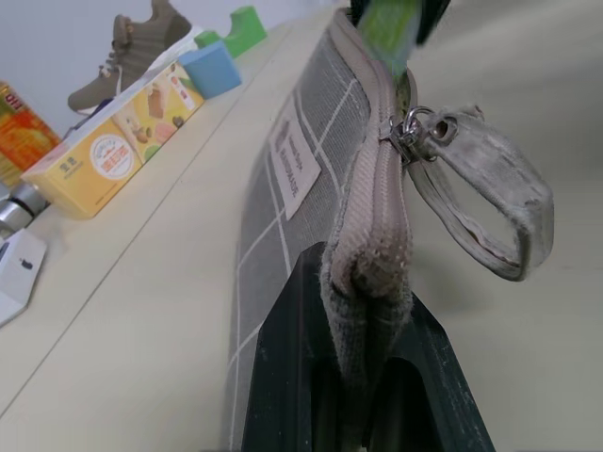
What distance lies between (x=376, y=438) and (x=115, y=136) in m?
0.415

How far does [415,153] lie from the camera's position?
77 millimetres

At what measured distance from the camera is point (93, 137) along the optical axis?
377 mm

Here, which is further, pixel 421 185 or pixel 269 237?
pixel 269 237

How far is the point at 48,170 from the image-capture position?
34.5 centimetres

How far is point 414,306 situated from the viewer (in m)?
0.070

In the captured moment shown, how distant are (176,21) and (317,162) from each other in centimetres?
69.8

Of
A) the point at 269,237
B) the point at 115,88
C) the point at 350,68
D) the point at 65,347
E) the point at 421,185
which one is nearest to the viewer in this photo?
the point at 421,185

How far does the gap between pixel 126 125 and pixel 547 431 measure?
0.435 metres

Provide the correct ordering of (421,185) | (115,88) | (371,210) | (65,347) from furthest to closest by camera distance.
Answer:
(115,88)
(65,347)
(421,185)
(371,210)

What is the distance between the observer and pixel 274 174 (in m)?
0.172

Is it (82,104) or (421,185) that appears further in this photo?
(82,104)

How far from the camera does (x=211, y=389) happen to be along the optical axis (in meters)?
0.153

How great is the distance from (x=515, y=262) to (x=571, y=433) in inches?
1.96

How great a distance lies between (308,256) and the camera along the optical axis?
8.1 cm

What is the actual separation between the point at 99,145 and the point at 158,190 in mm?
95

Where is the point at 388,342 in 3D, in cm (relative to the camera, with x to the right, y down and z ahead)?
(1.4, 1.9, 6.1)

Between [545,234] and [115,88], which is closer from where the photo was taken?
[545,234]

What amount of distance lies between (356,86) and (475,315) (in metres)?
0.083

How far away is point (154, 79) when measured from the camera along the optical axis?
1.429 feet

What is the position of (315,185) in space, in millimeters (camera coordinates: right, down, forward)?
(5, -15, 128)

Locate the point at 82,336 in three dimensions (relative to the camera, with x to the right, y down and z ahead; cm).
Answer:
(-13.8, 6.9, 23.2)

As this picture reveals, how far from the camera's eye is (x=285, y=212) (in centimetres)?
14.4
